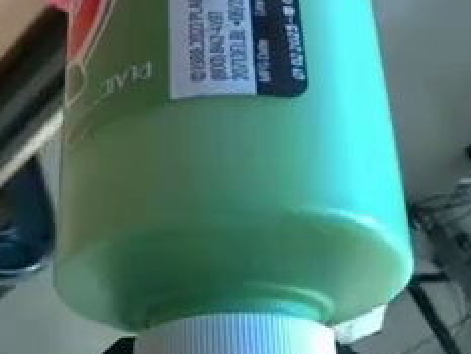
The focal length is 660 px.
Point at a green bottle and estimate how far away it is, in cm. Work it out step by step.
Pixel: (233, 245)
Edge pixels: (61, 205), (403, 205)
Size in pixels = 403 - 61 = 342 px
Actual size ≈ 4.7 cm
Depth = focal length · actual size / size in pixels = 660 · 4.7 / 342 = 9.1 cm
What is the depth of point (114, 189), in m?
0.086
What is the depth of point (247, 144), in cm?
8.2
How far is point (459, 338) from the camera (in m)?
2.997
